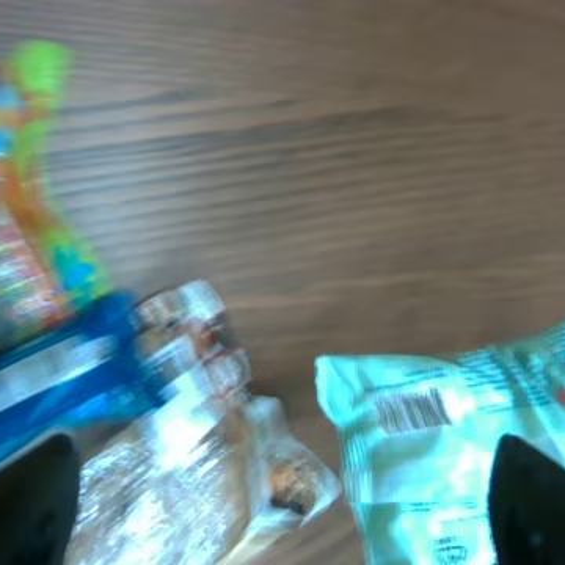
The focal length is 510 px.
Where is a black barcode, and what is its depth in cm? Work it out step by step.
Location: (410, 410)
Edge pixels: (378, 416), (443, 406)
Apparent span = sqrt((443 - 378)^2 + (416 - 406)^2) = 66 px
Physical span ≈ 2.2 cm
Depth = focal length * physical span / apparent span = 510 * 2.2 / 66 = 17.0 cm
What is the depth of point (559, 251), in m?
0.445
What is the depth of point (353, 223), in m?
0.344
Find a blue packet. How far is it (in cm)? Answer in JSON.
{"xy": [104, 393], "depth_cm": 22.7}
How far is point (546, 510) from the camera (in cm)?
7.4
